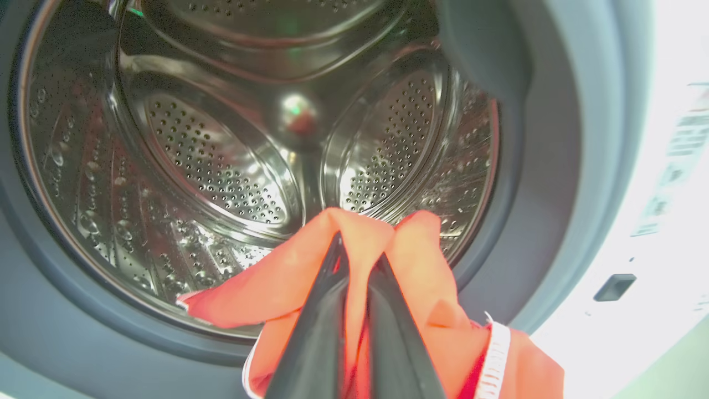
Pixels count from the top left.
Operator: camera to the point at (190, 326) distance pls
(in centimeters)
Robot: about 24.5 centimeters
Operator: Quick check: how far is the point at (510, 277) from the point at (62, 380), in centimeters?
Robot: about 27.3 centimeters
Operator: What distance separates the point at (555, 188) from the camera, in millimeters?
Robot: about 112 millimeters
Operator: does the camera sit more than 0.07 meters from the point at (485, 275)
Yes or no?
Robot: yes
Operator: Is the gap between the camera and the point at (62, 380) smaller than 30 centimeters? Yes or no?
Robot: yes
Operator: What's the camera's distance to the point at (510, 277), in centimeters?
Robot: about 15.1 centimeters
